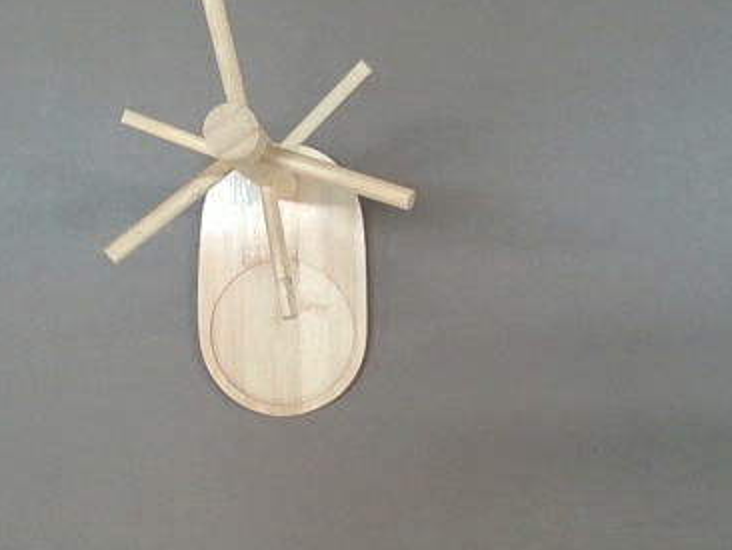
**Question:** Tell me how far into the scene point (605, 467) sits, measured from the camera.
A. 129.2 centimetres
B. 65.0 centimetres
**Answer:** B. 65.0 centimetres

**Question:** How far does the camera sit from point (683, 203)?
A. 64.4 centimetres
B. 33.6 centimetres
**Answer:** A. 64.4 centimetres

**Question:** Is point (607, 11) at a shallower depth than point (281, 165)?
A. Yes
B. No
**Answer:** B. No

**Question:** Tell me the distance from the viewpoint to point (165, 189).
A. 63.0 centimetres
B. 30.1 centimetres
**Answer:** A. 63.0 centimetres

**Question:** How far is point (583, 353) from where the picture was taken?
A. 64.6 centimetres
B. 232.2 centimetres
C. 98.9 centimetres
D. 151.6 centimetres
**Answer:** A. 64.6 centimetres

